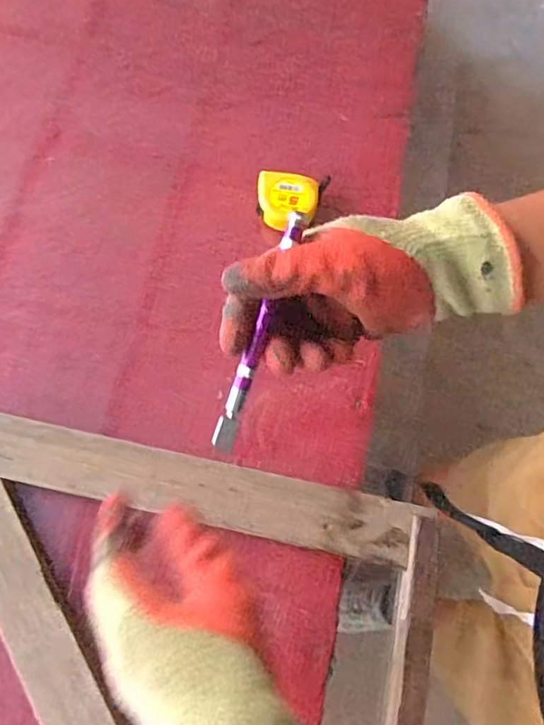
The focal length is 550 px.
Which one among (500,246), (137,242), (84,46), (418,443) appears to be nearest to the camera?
(500,246)

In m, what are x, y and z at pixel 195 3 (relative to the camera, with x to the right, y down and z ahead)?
(-0.111, -0.520, 0.777)

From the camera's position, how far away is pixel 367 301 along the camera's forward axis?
1.172ft

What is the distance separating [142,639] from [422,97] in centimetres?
179.2

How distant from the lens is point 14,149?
679 mm

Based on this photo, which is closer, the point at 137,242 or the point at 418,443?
the point at 137,242

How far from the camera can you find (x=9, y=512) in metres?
0.528

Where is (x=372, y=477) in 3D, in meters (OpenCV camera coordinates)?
(0.235, 0.270, 1.316)

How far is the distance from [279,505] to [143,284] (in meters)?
0.289

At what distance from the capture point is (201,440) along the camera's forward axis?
56.4 centimetres

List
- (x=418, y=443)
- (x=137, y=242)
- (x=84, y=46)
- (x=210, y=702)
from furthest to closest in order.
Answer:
(x=418, y=443) → (x=84, y=46) → (x=137, y=242) → (x=210, y=702)

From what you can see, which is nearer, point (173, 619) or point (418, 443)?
point (173, 619)

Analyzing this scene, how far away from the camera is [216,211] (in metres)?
0.667

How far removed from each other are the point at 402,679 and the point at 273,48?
76.6 cm

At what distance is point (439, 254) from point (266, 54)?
54.9 centimetres

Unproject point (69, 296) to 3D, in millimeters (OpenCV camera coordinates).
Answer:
(-231, -76, 619)

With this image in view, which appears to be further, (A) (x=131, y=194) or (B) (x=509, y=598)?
(A) (x=131, y=194)

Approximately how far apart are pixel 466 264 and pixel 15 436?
44.9 cm

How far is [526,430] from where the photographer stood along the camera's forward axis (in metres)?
1.524

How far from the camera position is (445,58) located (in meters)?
1.768

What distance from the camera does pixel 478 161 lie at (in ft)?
5.820

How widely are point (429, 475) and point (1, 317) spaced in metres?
1.099

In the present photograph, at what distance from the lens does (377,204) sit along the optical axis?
699mm
